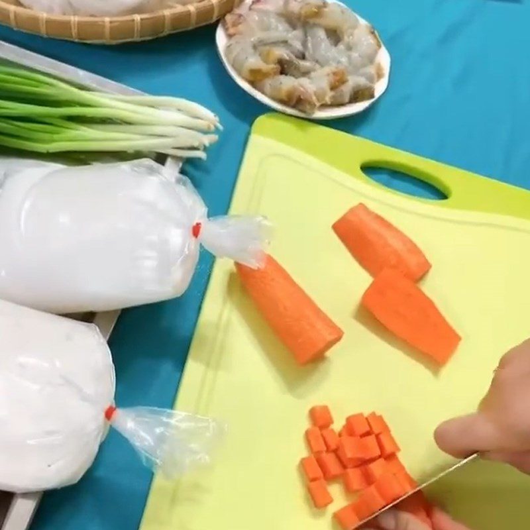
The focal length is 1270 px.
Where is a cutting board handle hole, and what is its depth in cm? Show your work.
Position in the image: (405, 180)
Edge pixels: (362, 166), (448, 195)
Size in pixels = √((448 − 362)² + (195 − 166)²) = 91 px
True size ≈ 8.6 cm
Depth = focal length × true size ÷ size in pixels = 1270 × 8.6 ÷ 91 = 120.0 cm
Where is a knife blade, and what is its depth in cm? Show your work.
Position in the image: (421, 486)
Edge pixels: (359, 525), (477, 453)
Size in pixels = √((477 − 359)² + (525 − 453)²) = 138 px
True size ≈ 10.2 cm
Depth = focal length × true size ÷ size in pixels = 1270 × 10.2 ÷ 138 = 93.9 cm
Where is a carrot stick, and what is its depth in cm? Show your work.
Position in the image: (290, 311)
Edge pixels: (238, 264), (326, 351)
Size in pixels = √((326 − 238)² + (351 − 264)²) = 124 px
True size ≈ 10.2 cm
Depth = focal length × true size ÷ size in pixels = 1270 × 10.2 ÷ 124 = 104.5 cm
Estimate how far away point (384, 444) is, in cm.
99.9
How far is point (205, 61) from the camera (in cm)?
124.6
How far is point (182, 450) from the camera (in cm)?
92.9
